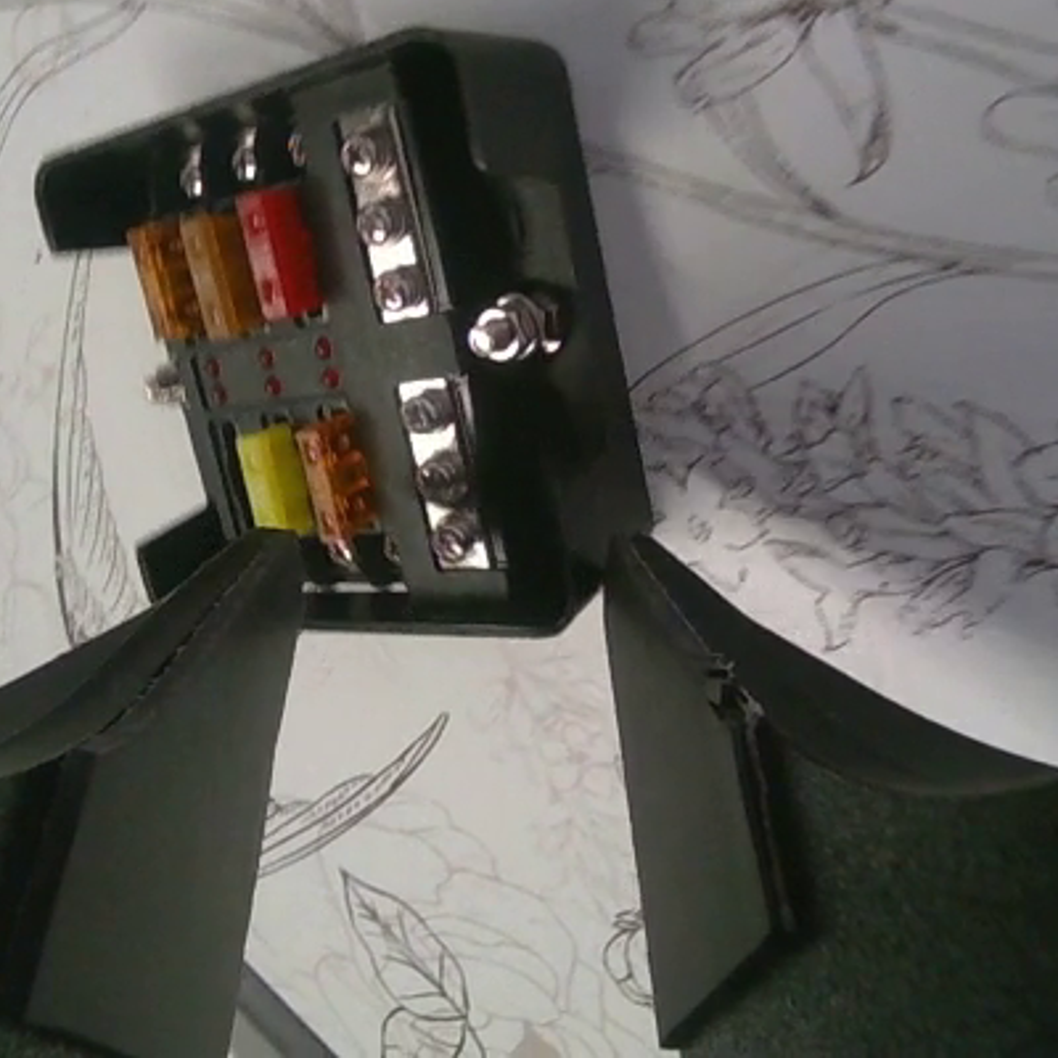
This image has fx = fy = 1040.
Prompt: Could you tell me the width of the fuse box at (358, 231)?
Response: 75 mm

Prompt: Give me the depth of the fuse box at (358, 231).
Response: 147 mm

